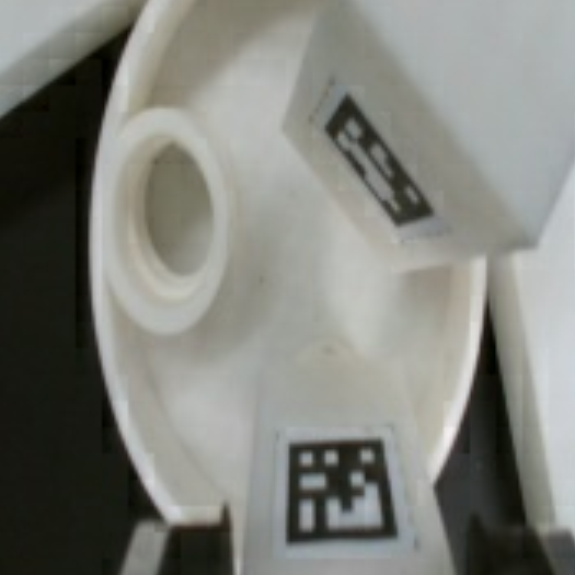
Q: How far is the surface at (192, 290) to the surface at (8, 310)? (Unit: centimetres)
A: The distance is about 6.8 centimetres.
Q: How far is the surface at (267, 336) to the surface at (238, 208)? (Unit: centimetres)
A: The distance is about 2.4 centimetres.
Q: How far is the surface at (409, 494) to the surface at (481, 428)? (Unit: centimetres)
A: The distance is about 9.0 centimetres.
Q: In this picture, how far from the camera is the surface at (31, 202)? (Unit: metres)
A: The camera is 0.164 metres from the surface at (31, 202).
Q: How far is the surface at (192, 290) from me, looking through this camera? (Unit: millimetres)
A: Around 141 millimetres.
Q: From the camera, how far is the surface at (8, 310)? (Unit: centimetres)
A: Maybe 16.8 centimetres.
